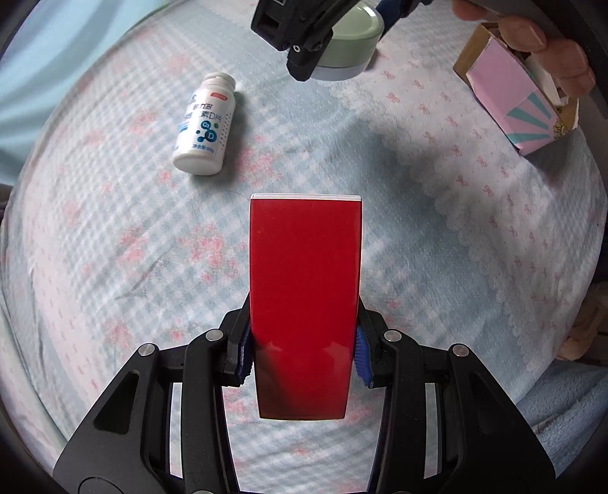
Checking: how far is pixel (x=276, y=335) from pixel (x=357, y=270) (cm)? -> 3.9
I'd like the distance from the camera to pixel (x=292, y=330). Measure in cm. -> 8.2
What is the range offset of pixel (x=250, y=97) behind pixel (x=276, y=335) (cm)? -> 14.2
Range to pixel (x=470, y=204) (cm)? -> 20.7
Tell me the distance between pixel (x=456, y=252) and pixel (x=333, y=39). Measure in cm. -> 21.4
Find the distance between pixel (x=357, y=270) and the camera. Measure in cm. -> 8.3
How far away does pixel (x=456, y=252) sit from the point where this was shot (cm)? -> 20.0
